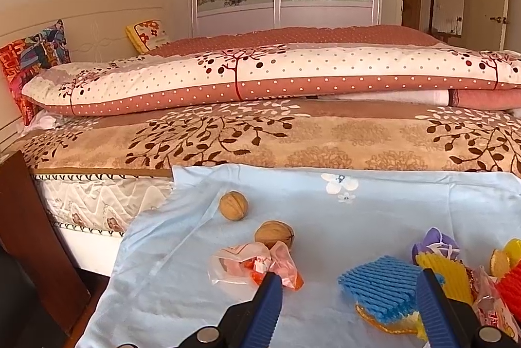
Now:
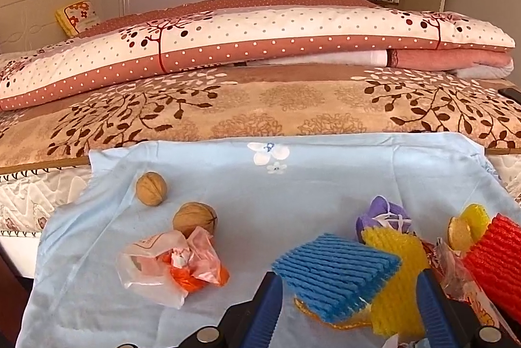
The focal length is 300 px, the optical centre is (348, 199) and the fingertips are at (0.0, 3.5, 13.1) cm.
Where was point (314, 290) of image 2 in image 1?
[373, 298]
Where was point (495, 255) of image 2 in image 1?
out of view
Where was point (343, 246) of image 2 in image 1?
[400, 266]
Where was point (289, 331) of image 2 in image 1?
[348, 333]
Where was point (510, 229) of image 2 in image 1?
out of view
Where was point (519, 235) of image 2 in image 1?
out of view
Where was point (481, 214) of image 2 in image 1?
[520, 248]
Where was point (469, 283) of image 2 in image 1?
[497, 302]
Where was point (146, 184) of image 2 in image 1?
[231, 201]
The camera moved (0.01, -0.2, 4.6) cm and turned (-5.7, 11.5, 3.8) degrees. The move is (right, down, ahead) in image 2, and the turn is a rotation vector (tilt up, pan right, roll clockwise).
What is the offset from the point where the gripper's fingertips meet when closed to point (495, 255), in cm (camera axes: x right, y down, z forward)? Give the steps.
Match in image 1: out of view, so can't triangulate
Depth by eye ≈ 18.1 cm
Right of the camera ≈ 9.8 cm
Down from the camera ≈ 3.7 cm
From the fingertips = (right, down, depth) − fingertips = (9.8, 3.7, 18.1) − (0.0, 3.5, 13.1) = (9.8, 0.2, 5.0) cm
If I closed now, would that point be between the fingertips? no
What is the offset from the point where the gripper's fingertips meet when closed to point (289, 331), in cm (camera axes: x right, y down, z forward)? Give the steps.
Match in image 1: (348, 333)
Lens distortion: significant, but it mostly cancels in the depth
Without the rotation = (348, 333) rotated by (5.7, -11.5, -3.8) degrees = (296, 302)
Shift in y = 302 − 331 = -29 px
Pixels from centre = 302 − 199 = 103 px
Depth = (focal length × move down − pixels from centre × move ahead) ÷ shift = (300 × (-0.2) − 103 × 4.6) ÷ (-29) = (-60 − 473.8) ÷ (-29) = -533.8 ÷ (-29) = 18.4 cm
Right of the camera ≈ -4.0 cm
Down from the camera ≈ 8.8 cm
From the fingertips = (right, down, depth) − fingertips = (-4.0, 8.8, 18.4) − (0.0, 3.5, 13.1) = (-4.0, 5.3, 5.3) cm
If I closed now, would that point be between the fingertips? no
